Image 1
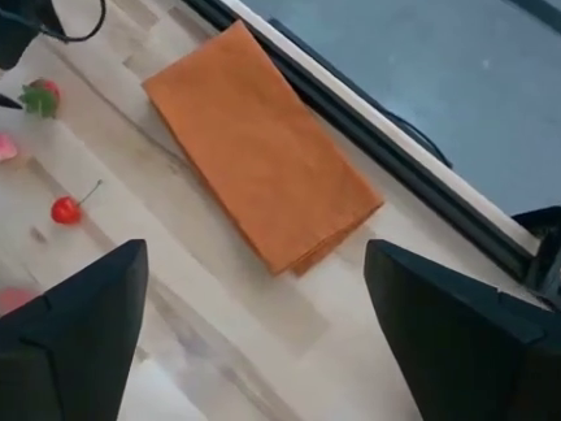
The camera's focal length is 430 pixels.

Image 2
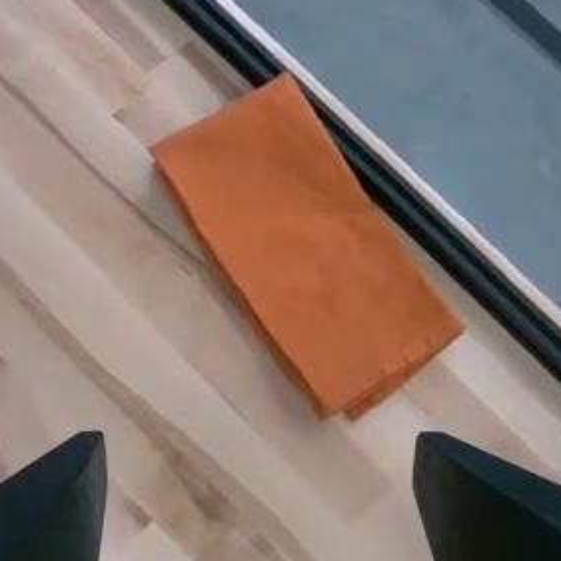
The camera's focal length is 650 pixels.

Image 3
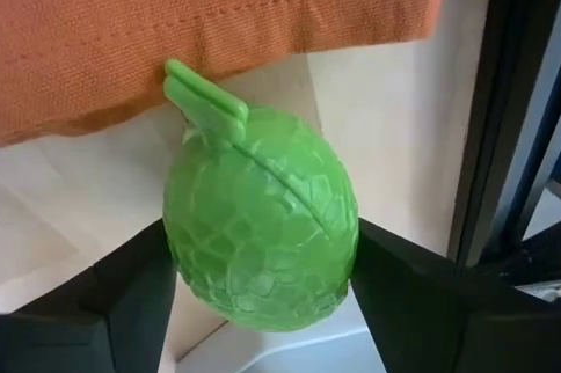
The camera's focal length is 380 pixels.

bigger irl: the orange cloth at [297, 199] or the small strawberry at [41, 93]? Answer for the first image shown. The orange cloth.
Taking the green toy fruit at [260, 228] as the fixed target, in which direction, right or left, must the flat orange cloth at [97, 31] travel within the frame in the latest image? Right.
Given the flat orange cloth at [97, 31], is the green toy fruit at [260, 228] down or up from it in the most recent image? Down.
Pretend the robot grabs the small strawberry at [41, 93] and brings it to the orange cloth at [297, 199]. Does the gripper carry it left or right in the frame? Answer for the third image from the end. Right.
